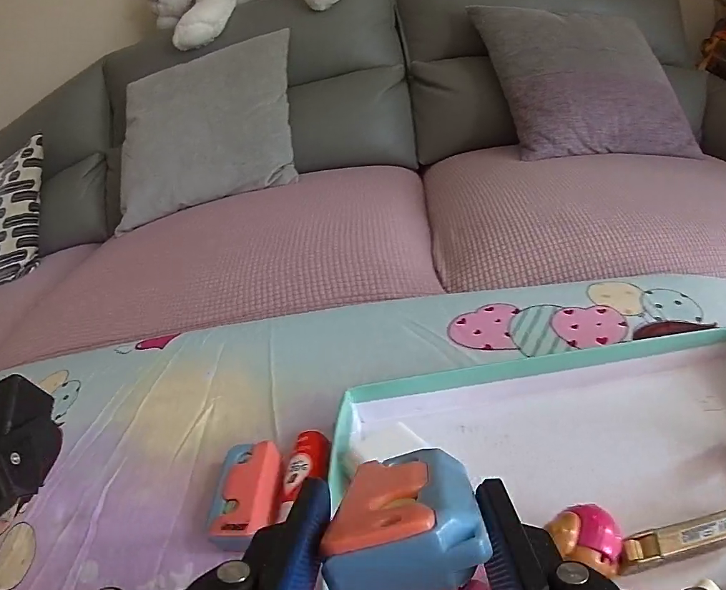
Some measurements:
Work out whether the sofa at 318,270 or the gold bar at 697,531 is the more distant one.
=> My answer is the sofa.
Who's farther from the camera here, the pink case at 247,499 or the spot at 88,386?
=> The spot at 88,386 is farther.
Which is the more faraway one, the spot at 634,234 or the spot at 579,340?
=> The spot at 634,234 lies farther out.
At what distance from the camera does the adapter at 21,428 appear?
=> Close to 145 mm.
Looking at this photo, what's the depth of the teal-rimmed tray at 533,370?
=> Roughly 257 mm.
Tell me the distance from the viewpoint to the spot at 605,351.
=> 248 mm.
